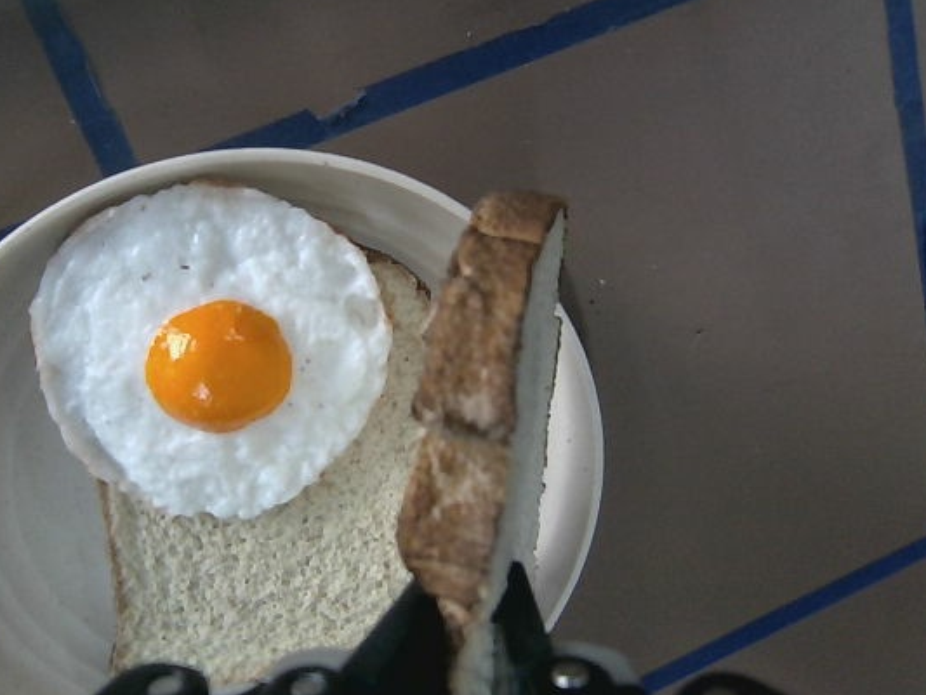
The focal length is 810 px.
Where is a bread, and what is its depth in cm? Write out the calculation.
Pixel: (482, 402)
Opposite edges: (450, 692), (504, 193)
Span in the image = √((504 − 450)² + (692 − 193)²) = 502 px
Physical span ≈ 8.5 cm
Depth = focal length × physical span / span in the image = 810 × 8.5 / 502 = 13.7 cm
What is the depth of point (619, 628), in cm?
29.6
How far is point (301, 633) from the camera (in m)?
0.24
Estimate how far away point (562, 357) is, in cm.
23.5
